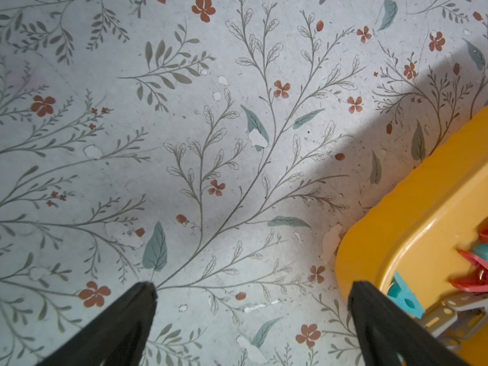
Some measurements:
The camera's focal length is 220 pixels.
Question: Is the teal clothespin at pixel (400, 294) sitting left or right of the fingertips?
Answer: right

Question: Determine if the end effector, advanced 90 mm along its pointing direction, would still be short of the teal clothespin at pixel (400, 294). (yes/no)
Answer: no

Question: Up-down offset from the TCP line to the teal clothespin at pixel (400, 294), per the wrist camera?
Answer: down by 68 mm

